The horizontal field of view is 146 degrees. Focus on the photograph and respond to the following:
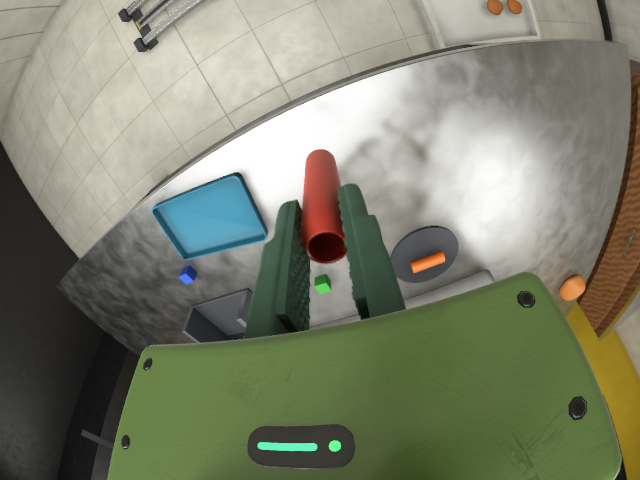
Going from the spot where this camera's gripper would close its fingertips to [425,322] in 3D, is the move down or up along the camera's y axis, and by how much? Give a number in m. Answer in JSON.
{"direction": "down", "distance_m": 0.041}

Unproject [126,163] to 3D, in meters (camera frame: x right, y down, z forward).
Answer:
(-1.142, -0.451, 1.131)

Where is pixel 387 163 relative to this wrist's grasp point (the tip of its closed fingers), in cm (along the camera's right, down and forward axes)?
(9.5, -8.5, 19.7)

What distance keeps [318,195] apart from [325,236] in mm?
23

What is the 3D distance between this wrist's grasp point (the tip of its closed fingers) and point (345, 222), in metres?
0.050

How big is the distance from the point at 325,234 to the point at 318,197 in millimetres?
22

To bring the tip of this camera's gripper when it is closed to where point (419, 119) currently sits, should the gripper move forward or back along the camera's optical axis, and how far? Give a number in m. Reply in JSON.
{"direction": "forward", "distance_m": 0.155}

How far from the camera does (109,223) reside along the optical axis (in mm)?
1382

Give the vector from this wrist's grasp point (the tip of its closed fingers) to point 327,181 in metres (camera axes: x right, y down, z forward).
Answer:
(0.003, -0.007, -0.007)

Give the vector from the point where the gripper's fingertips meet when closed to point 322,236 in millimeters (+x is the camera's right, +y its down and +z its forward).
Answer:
(0, 23, -11)

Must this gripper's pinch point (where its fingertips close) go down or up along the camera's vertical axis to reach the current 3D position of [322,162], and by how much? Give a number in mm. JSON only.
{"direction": "up", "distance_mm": 26}

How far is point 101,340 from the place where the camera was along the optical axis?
1.557m

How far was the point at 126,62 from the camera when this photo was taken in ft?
2.560

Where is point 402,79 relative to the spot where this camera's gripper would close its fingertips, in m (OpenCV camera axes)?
(0.104, -0.181, 0.122)

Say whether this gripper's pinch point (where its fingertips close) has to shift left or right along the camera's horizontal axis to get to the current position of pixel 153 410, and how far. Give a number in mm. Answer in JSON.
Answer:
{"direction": "left", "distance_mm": 42}

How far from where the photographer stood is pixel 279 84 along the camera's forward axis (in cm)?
96.1

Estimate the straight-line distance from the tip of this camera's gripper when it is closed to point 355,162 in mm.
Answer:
219

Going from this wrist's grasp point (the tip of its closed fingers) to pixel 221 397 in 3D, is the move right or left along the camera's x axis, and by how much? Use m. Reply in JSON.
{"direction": "left", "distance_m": 0.022}

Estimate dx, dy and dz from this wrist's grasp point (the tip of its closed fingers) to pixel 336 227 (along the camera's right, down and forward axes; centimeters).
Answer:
(0.5, 2.0, -3.8)

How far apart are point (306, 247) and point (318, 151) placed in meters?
0.100
